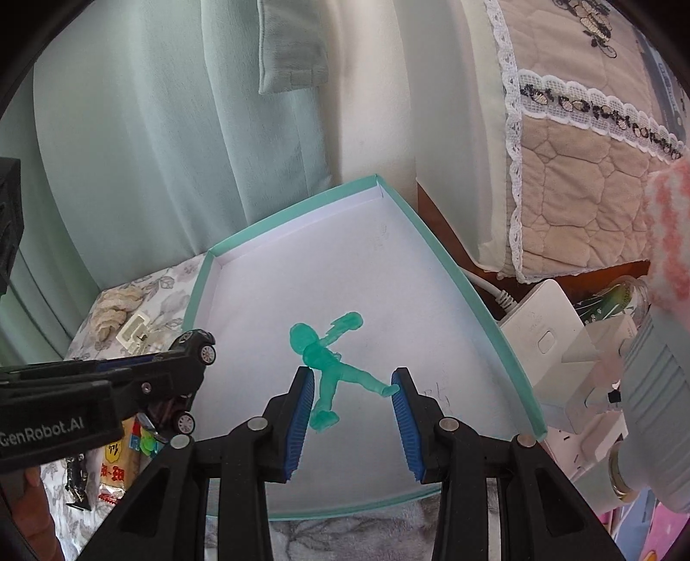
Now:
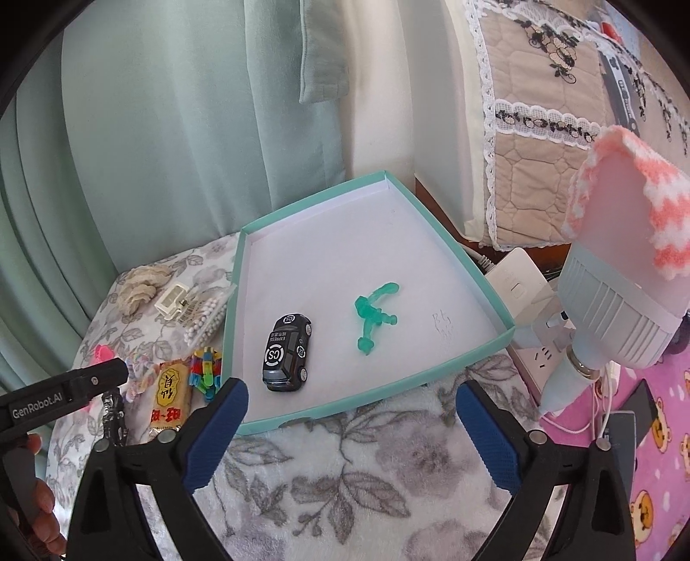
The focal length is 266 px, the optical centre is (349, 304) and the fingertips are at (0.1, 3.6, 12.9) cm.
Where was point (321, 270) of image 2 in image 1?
[289, 307]
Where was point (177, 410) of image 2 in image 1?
[122, 471]
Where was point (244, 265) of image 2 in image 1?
[205, 296]
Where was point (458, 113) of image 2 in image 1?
[468, 89]
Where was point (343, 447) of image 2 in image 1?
[290, 550]
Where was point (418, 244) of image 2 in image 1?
[415, 275]
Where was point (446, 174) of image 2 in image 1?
[454, 175]
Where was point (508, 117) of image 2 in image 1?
[538, 95]
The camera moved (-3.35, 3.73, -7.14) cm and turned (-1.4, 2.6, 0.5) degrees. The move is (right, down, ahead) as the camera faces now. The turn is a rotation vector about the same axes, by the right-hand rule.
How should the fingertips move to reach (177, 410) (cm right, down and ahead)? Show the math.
Match in image 1: (122, 471)
Lens distortion: too large to triangulate
Depth ~ 18.4 cm
Right of the camera ~ -15.0 cm
Down from the camera ~ 9.3 cm
Offset = (right, down, depth) - fingertips = (-15.0, 9.3, 18.4) - (0.1, 3.6, 12.9) = (-15.1, 5.7, 5.5) cm
Between the fingers? no
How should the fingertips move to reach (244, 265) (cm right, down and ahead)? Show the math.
Match in image 1: (205, 296)
Lens distortion: too large to triangulate
Depth ~ 32.8 cm
Right of the camera ~ -13.8 cm
Down from the camera ~ -5.2 cm
Offset = (right, down, depth) - fingertips = (-13.8, -5.2, 32.8) - (0.1, 3.6, 12.9) = (-13.9, -8.8, 19.9) cm
Between the fingers? no
